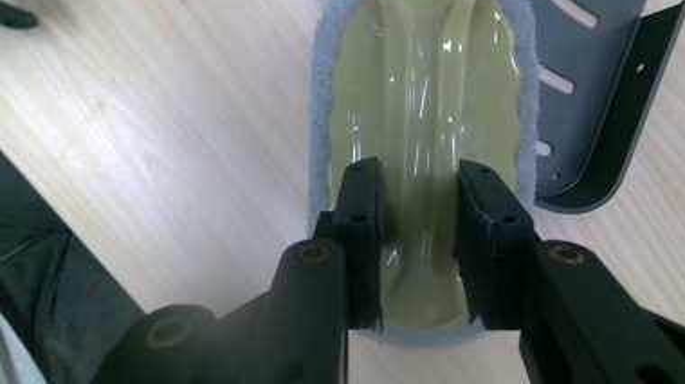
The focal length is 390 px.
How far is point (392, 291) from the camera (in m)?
0.097
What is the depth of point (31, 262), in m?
0.326
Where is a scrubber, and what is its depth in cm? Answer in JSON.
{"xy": [426, 83], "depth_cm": 9.4}
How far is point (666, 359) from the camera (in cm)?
4.8
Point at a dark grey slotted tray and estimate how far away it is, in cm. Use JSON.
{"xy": [608, 56], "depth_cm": 23.7}
